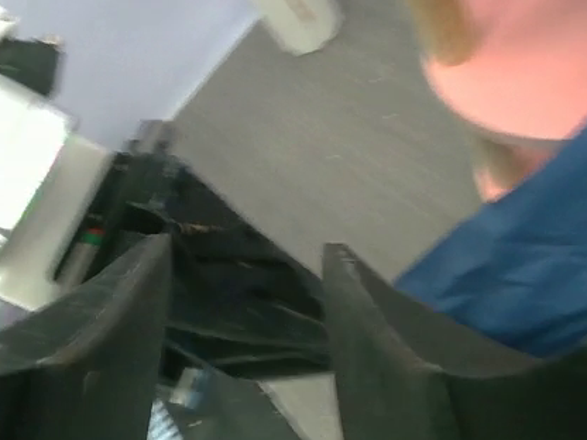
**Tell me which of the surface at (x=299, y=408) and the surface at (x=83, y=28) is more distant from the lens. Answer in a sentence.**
I think the surface at (x=83, y=28).

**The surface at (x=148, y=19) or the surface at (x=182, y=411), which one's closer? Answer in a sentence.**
I'd say the surface at (x=182, y=411).

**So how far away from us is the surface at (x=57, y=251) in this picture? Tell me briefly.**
About 17.1 cm.

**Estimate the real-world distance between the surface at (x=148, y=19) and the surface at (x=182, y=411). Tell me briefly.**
Roughly 51.5 cm in a straight line.

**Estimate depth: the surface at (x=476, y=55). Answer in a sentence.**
It's about 33.3 cm away.

